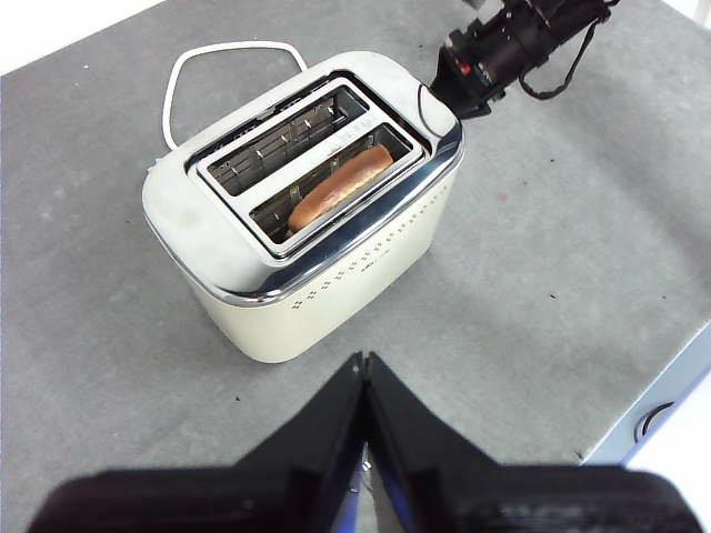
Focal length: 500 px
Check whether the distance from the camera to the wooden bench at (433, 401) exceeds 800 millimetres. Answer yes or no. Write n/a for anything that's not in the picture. n/a
